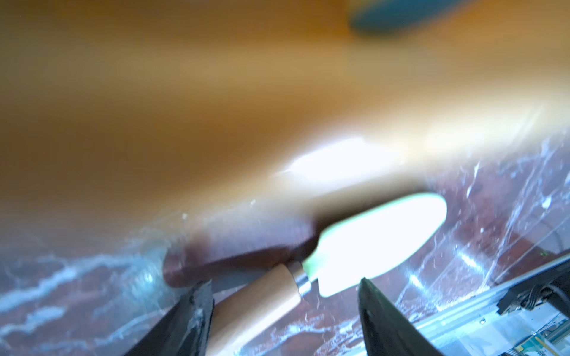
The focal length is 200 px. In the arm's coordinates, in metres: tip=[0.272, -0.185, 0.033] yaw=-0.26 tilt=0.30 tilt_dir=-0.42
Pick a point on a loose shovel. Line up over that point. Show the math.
Loose shovel: at (370, 244)
Going straight down, the gripper lands at: (272, 249)
Offset right in the picture: about 0.065 m
Offset up in the picture: about -0.012 m (as if seen from straight overhead; perspective puts the point's pixel above the landing spot)
Picture right, in the arm's axes = (cos(yaw), sin(yaw)) = (cos(-0.26), sin(-0.26)) = (0.966, -0.257)
Picture up, in the arm's axes = (-sin(yaw), cos(yaw)) = (0.257, 0.966)
Move = offset right * picture right + offset up * picture up = 0.065 * (0.966, -0.257) + (-0.012) * (0.257, 0.966) = (0.060, -0.028) m
Goal = tip + move = (0.272, -0.185) + (0.060, -0.028) = (0.332, -0.213) m
Length of the move = sqrt(0.060^2 + (-0.028)^2) = 0.066 m
Lined up before moving (within 0.02 m)? 0.066 >= 0.02, so no
